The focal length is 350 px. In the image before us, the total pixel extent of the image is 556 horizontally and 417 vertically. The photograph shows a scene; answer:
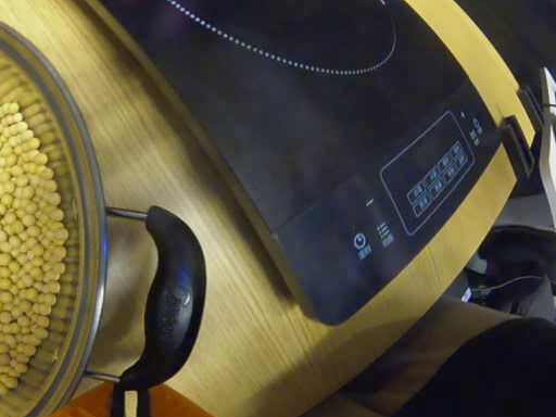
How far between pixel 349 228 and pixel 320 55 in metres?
0.107

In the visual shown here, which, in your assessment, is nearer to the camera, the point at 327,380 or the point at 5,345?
the point at 5,345

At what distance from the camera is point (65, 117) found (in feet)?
0.356

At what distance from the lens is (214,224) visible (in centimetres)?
18.5

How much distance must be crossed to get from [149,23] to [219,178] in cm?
10.2

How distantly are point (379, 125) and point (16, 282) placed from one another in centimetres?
21.9

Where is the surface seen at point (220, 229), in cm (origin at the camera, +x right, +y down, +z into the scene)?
(-3.1, 1.3, 18.7)

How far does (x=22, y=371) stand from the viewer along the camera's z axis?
123mm

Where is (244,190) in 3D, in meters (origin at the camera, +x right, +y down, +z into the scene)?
(-0.015, -0.009, 0.158)

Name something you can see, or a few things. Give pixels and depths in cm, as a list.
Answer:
- black induction cooktop (294, 74): 17.3 cm
- wooden table (174, 152): 17.9 cm

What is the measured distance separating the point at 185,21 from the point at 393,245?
17.4 centimetres

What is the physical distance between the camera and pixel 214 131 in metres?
0.153

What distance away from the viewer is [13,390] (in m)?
0.117

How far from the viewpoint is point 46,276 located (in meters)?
0.136

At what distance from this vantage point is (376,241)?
0.186m

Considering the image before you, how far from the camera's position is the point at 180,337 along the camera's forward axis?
118 mm

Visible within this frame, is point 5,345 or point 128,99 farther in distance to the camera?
point 128,99

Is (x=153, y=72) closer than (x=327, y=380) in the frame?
Yes
